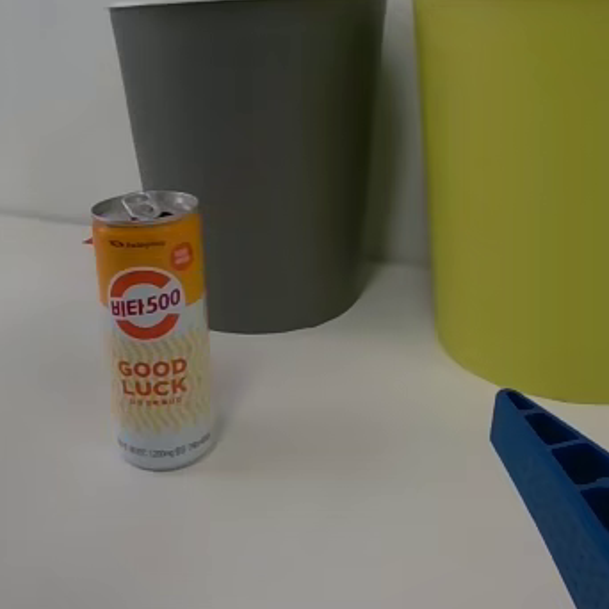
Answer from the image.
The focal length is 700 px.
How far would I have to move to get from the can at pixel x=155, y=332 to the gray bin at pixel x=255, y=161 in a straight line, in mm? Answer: 161mm
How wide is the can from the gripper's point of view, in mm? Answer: 47mm
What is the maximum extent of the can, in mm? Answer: 140mm
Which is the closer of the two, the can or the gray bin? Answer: the can
